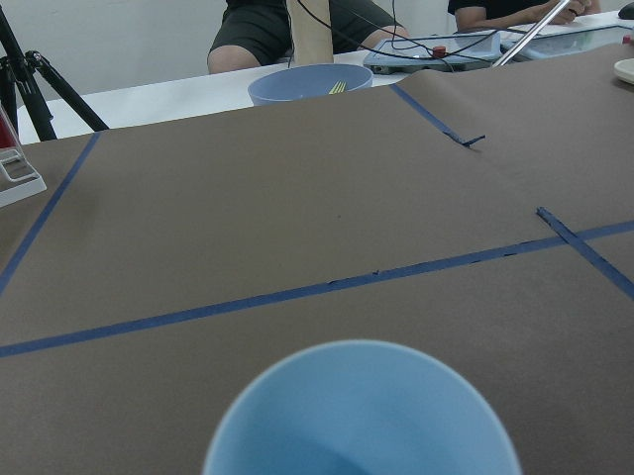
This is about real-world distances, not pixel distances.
Let me check the distance from point (15, 427) to point (10, 288). About 0.139 meters.
Let me check the distance from point (163, 94) to point (454, 439). About 1.110 meters.
Let me check the distance from point (340, 308) to point (511, 318). About 0.097 meters.
Of point (454, 439) and point (511, 318), which has the smaller depth? Point (454, 439).
Is point (15, 427) out past 0.1 meters from the camera? Write 1 for yes and 0 for no. 1
